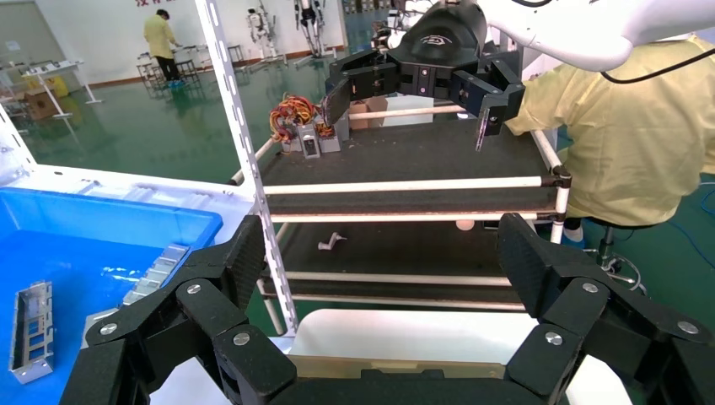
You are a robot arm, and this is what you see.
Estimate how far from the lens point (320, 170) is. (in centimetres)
The distance from the camera to point (320, 170) is 138.2cm.
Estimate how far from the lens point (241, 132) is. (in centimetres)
The distance from the camera to point (241, 132) is 61.1cm.
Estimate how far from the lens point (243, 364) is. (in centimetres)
The distance from the camera to point (243, 364) is 7.8cm.
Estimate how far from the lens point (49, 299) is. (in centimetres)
The distance from the camera to point (49, 299) is 43.2cm.
